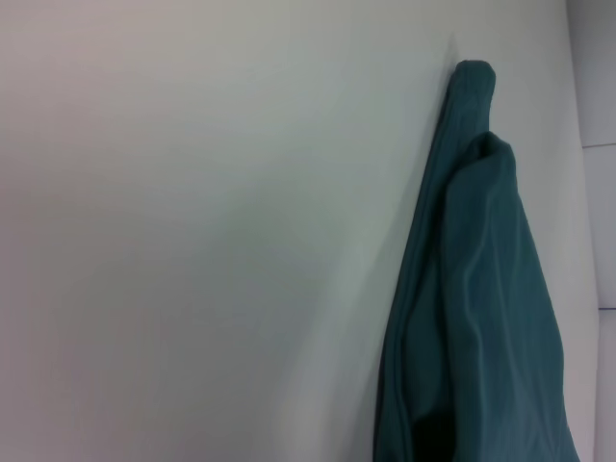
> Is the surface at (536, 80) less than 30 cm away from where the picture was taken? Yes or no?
no
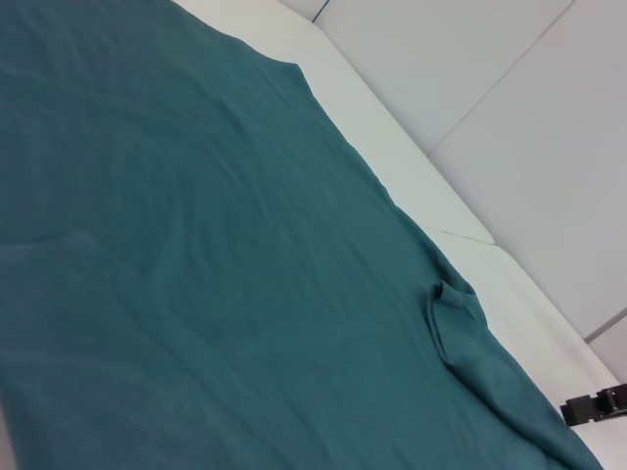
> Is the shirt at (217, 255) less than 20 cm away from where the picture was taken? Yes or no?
no
